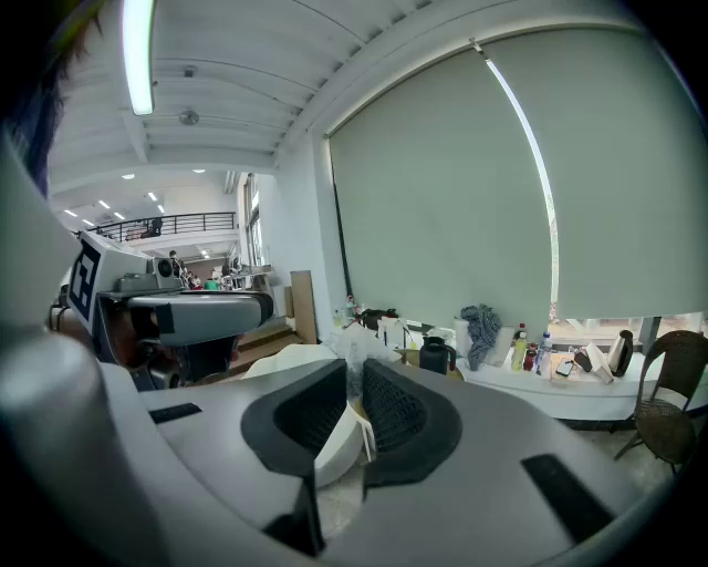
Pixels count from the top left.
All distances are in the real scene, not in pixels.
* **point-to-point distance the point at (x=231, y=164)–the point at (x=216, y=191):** 5.89 meters
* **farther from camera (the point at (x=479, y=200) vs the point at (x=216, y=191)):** The point at (x=216, y=191)
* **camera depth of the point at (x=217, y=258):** 5.59 meters
